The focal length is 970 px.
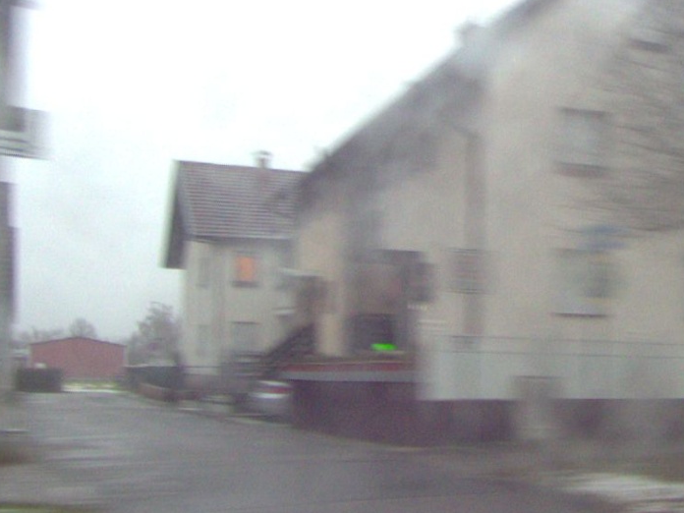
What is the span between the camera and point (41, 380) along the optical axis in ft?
216

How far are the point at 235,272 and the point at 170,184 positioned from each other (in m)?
7.81

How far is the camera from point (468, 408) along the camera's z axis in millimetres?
15279

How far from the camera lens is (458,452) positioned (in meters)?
13.0

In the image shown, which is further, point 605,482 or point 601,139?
point 601,139

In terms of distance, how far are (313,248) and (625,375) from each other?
1435 centimetres

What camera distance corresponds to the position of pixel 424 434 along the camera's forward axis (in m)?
15.0

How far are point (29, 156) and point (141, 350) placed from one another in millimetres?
41550

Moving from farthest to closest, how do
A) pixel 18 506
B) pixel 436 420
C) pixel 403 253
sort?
pixel 403 253 → pixel 436 420 → pixel 18 506

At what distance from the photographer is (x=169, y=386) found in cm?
3811

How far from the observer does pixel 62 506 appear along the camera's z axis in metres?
7.92

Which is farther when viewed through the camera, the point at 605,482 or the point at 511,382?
the point at 511,382

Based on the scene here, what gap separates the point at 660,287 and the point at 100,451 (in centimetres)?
1244

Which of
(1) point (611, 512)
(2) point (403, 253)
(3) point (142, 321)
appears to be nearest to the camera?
(1) point (611, 512)

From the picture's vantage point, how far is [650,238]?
20246 millimetres

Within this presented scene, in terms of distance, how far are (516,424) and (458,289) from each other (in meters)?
2.41

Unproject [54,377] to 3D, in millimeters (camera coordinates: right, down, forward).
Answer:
(-19164, 7899, 65909)

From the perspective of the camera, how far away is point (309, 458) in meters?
12.1

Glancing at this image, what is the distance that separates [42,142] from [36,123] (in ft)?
2.71

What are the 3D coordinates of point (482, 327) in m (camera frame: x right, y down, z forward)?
(2.29, 1.12, 15.60)

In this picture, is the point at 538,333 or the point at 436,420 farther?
the point at 538,333

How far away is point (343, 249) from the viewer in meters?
27.7

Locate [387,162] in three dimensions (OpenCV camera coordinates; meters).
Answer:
(1.22, -2.28, 24.94)
